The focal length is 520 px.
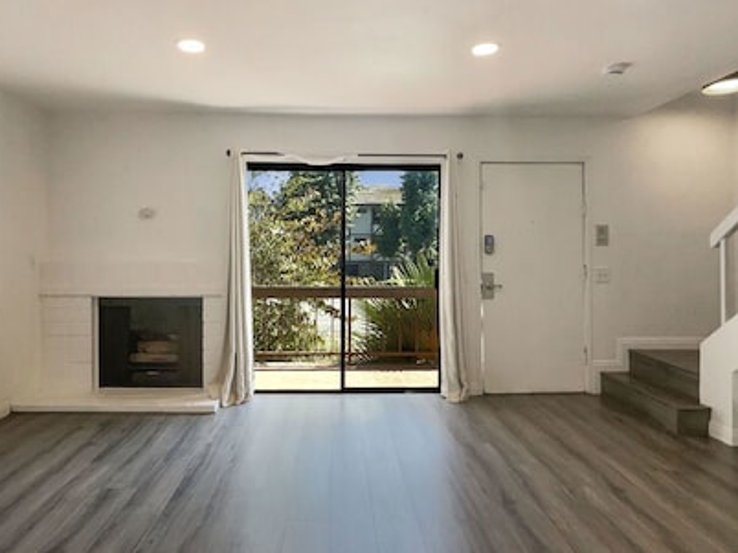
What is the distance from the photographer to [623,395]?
471 cm

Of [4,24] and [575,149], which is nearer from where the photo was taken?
[4,24]

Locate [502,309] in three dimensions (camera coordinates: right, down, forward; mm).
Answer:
(1237, 278, 4989)

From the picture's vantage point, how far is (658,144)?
492 cm

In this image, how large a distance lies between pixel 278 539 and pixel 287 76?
2.78 m

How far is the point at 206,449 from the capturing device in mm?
3618

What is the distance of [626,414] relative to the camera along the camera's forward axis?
4488mm

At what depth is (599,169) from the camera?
4939mm

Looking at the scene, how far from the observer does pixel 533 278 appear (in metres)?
4.99

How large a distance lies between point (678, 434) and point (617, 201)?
209cm

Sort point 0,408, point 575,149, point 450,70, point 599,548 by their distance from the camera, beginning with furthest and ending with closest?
point 575,149
point 0,408
point 450,70
point 599,548

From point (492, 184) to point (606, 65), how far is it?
168cm

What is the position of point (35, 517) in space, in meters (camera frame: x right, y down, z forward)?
(-1.69, 1.20, 2.68)

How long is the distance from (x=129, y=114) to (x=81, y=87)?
2.79 ft

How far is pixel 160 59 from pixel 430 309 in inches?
129

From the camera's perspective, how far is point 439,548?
249cm

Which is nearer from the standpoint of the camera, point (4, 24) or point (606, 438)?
point (4, 24)

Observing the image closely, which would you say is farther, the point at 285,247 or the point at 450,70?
the point at 285,247

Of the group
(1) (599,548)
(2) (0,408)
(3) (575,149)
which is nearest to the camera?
(1) (599,548)

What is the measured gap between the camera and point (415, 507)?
9.38 ft

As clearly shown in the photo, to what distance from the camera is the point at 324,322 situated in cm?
517

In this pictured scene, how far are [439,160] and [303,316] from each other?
201cm

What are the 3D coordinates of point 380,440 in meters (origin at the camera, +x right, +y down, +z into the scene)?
(0.07, 1.13, 3.83)
